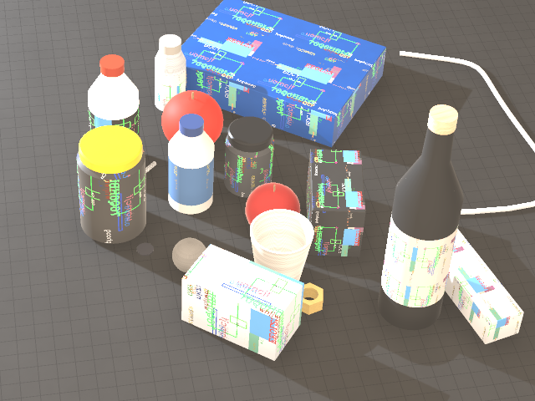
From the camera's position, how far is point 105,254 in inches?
64.82

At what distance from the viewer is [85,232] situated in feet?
5.451

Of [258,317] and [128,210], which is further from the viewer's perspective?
[128,210]

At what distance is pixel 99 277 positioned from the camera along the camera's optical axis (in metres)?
1.617

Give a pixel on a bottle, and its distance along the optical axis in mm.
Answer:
(169,70), 1803 mm

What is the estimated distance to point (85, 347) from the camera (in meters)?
1.535

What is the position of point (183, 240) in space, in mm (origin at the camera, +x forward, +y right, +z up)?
(1615, -102, -48)

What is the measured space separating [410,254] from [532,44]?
64.0 centimetres

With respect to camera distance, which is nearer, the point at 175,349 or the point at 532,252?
the point at 175,349

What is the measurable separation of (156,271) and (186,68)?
34.5cm

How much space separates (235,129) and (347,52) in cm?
28.1

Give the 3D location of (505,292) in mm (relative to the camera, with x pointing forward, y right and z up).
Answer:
(1579, 282, -109)

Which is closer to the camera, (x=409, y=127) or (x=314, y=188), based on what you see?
(x=314, y=188)

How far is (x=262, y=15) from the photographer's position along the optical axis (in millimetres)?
1942

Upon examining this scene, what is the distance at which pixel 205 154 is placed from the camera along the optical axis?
1.649 meters

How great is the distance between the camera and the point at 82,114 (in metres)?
1.840

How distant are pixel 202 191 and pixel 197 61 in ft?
0.818

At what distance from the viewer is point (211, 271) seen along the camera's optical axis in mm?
1533
